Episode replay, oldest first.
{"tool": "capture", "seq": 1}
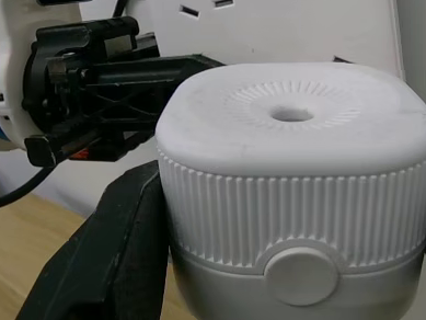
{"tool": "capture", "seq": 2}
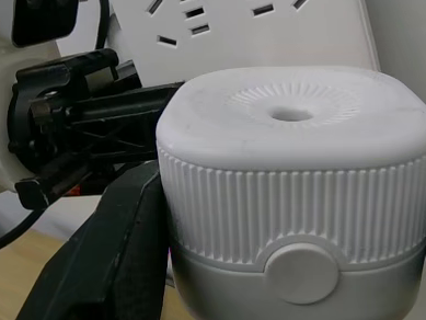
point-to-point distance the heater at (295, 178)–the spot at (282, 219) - 8 millimetres.
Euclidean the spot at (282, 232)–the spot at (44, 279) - 38 millimetres.
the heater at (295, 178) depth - 70 millimetres.
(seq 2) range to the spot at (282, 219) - 73 millimetres.
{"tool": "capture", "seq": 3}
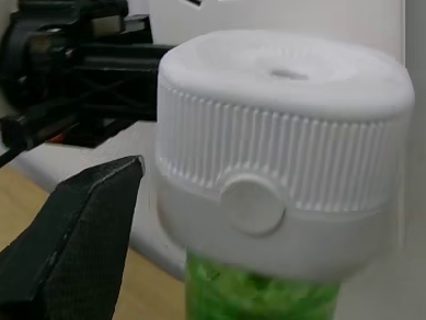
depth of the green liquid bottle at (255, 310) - 102 millimetres.
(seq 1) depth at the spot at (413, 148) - 70 millimetres.
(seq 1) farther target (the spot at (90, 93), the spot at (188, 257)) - The spot at (90, 93).
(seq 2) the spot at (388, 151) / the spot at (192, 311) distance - 52 millimetres.
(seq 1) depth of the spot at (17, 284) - 484 millimetres.
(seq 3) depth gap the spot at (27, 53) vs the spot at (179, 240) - 55 millimetres.
